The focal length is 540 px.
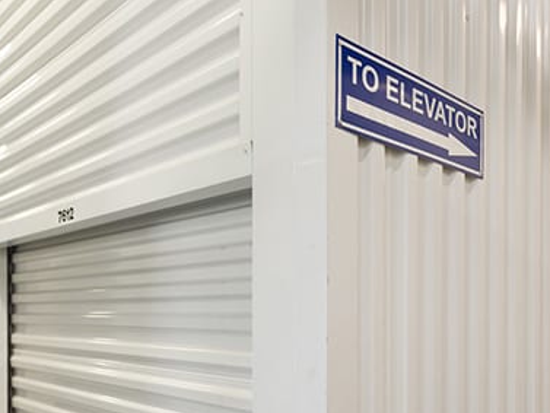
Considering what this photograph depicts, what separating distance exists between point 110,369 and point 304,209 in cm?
124

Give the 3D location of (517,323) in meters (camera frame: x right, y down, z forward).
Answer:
(0.67, 0.32, 1.37)

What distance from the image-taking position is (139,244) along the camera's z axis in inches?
74.2

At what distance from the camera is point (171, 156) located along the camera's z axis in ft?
5.08

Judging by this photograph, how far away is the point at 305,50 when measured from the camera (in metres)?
1.08

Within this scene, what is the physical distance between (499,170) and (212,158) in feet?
2.39

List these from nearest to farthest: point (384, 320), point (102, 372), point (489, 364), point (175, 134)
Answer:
point (384, 320) → point (489, 364) → point (175, 134) → point (102, 372)

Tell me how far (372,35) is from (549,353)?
1.04 m

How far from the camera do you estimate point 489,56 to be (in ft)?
4.60

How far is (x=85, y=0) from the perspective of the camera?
6.76 ft

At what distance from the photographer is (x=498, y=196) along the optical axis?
4.46 feet

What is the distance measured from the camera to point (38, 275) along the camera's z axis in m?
2.55

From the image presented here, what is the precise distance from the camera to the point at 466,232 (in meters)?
1.27

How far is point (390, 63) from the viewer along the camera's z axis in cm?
114

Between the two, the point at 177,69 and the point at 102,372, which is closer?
the point at 177,69

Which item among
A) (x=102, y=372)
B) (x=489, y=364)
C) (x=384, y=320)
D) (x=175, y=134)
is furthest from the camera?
(x=102, y=372)

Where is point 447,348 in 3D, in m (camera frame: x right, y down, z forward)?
(0.41, 0.33, 1.19)

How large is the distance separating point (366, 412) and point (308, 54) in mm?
698

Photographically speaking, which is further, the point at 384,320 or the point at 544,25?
the point at 544,25

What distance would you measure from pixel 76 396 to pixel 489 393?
5.14ft

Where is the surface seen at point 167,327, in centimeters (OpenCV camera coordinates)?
(-30, 38, 170)

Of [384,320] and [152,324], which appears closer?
[384,320]

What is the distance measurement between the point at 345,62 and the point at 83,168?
118 cm
